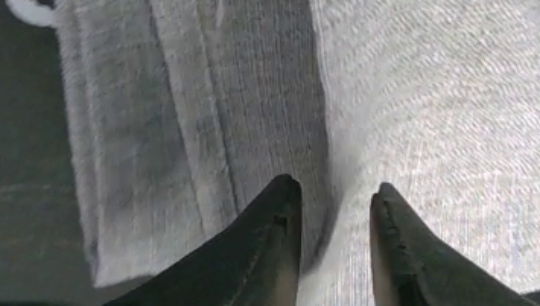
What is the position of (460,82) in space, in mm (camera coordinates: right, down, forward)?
(49, -18, 165)

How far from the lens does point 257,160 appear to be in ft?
0.549

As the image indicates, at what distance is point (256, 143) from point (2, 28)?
0.202 feet

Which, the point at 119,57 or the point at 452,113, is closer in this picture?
the point at 119,57

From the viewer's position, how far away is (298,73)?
154 millimetres

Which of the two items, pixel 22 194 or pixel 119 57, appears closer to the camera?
pixel 119 57

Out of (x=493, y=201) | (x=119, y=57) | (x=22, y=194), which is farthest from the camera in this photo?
(x=493, y=201)

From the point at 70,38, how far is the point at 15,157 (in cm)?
3.5

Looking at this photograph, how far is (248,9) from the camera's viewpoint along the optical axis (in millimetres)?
143

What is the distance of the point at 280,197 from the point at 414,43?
5.4 centimetres

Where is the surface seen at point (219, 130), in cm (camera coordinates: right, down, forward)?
(-1.2, -0.6, 16.1)

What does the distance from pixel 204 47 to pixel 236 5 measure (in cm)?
1.2

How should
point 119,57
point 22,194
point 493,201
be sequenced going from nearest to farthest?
point 119,57
point 22,194
point 493,201

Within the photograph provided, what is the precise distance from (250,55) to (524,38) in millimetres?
72

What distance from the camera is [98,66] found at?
0.145 metres

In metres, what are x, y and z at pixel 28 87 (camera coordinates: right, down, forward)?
(-0.052, -0.014, 0.148)

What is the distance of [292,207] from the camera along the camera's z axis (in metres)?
0.128

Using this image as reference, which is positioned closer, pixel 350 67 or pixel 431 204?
pixel 350 67

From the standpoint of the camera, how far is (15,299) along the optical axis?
18.9cm

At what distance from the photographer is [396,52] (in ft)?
0.508

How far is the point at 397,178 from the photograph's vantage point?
17.7 cm

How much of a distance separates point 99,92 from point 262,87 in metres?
0.036

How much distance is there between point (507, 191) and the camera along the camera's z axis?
0.623 feet
